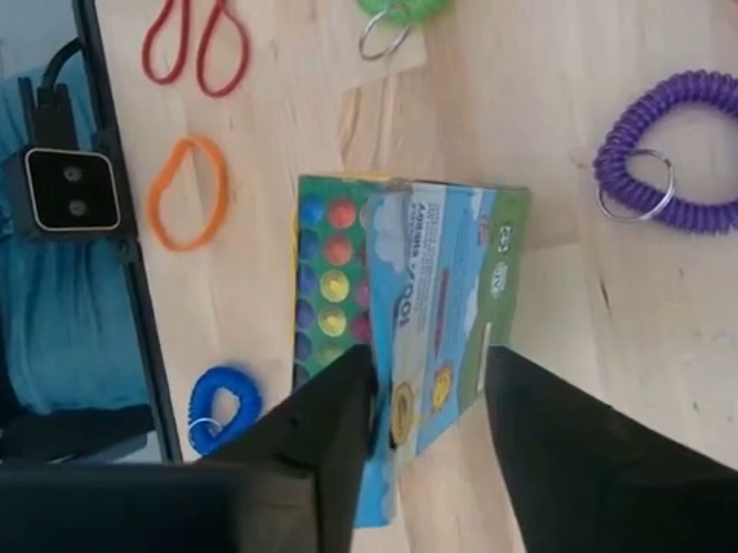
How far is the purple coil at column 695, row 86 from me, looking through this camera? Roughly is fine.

about 0.15 m

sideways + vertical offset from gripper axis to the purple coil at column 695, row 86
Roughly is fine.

right by 0.08 m, then up by 0.06 m

